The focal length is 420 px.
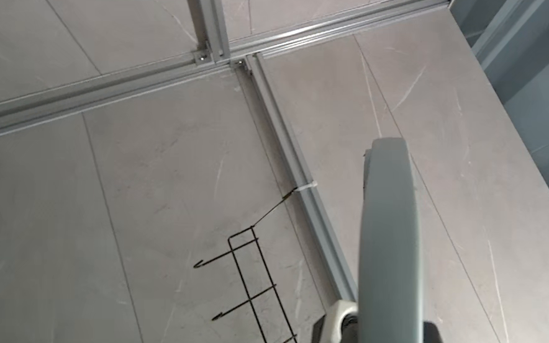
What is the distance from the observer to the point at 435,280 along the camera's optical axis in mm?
717

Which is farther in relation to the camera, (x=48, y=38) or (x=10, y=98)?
(x=10, y=98)

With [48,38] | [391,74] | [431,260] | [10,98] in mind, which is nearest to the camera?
[48,38]

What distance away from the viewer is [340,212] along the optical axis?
29.73 inches

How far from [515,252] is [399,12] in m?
0.524

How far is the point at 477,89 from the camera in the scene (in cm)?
81.7

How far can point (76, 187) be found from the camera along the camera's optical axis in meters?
0.780

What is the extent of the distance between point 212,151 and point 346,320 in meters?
0.547

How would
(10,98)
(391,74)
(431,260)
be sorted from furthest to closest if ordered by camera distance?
(391,74), (10,98), (431,260)

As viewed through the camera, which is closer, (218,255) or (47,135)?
(218,255)

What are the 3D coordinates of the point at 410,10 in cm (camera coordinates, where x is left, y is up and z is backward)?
(-29.8, 33.5, -85.3)

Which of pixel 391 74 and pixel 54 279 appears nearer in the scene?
pixel 54 279

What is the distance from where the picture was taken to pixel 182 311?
0.726 metres

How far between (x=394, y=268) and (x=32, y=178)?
0.805 metres

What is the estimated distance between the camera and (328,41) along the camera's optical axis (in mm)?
851

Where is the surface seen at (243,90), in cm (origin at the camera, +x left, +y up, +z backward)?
(5.1, 14.5, -82.2)

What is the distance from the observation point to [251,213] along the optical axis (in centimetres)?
76.2

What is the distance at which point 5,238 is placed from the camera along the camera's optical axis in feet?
2.495

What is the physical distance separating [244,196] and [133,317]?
222 millimetres

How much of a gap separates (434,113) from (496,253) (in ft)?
0.929

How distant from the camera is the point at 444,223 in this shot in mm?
741

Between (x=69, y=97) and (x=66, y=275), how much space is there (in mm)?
262

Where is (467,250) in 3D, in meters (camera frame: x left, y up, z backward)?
(-0.355, -0.139, -0.727)
